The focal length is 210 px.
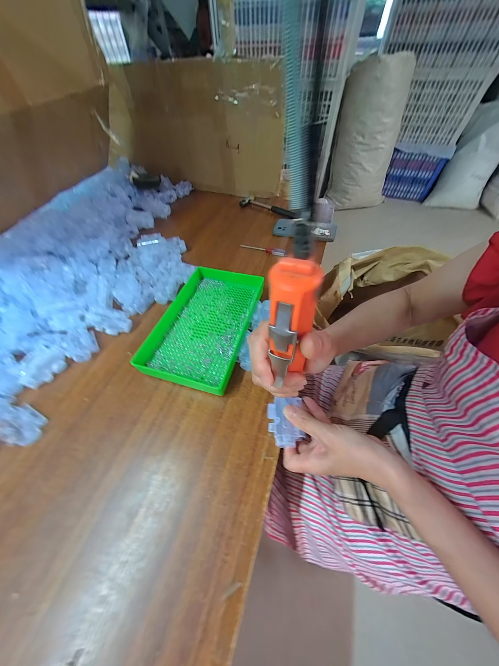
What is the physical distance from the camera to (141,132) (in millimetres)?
679

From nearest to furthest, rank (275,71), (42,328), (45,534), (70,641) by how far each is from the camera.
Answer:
(70,641), (45,534), (42,328), (275,71)

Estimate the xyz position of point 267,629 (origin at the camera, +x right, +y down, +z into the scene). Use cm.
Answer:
(5.0, 81.2, 58.9)

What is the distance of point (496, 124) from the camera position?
1.38 meters

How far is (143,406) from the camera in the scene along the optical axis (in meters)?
0.32

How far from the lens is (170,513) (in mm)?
249

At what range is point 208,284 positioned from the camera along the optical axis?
1.504ft

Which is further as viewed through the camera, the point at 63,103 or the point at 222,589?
the point at 63,103

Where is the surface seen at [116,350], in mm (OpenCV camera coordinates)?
(-237, 31, 382)

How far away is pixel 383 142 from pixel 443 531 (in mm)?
2182

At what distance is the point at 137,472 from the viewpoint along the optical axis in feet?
0.89

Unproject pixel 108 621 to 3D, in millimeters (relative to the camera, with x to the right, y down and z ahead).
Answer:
(-132, 270, 201)

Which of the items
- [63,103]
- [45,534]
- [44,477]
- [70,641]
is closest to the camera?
[70,641]

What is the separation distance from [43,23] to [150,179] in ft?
1.04

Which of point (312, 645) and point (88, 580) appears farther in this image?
point (312, 645)

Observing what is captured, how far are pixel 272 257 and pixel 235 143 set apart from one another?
376 mm

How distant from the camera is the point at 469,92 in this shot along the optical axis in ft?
4.45

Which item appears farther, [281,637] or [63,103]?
[281,637]

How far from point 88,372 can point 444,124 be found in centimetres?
247.6

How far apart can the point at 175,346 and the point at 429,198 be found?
2.38m

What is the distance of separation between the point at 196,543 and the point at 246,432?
123 mm

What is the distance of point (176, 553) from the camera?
0.747ft

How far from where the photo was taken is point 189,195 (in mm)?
735
